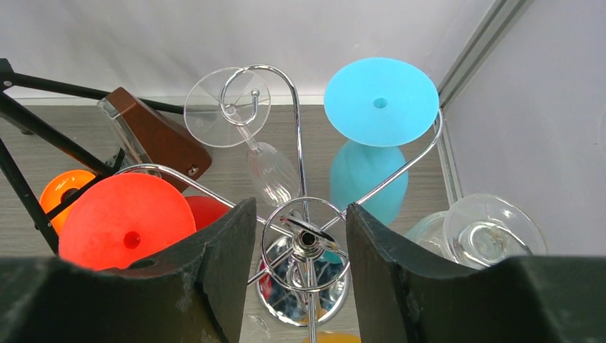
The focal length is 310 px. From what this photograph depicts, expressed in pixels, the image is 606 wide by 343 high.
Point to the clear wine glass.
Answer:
[274,171]

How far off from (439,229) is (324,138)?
0.400 metres

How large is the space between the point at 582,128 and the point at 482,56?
218 millimetres

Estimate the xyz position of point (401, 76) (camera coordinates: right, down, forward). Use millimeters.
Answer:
(68, -68, 219)

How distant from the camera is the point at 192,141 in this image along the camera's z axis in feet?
1.599

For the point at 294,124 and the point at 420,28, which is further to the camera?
the point at 294,124

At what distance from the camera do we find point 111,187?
17.5cm

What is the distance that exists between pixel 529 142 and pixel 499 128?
6.4cm

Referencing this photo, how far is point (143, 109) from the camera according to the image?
1.257ft

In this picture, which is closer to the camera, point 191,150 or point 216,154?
point 191,150

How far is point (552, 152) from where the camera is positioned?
1.268 ft

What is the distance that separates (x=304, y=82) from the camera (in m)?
0.601

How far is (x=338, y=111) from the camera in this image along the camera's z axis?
0.206m

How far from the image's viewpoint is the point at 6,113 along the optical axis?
0.332 meters

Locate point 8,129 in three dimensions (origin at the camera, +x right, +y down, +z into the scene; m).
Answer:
(-0.557, -0.081, 0.575)

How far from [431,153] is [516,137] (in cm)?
15.3

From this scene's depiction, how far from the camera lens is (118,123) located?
1.223ft

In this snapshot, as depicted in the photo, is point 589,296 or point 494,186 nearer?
point 589,296
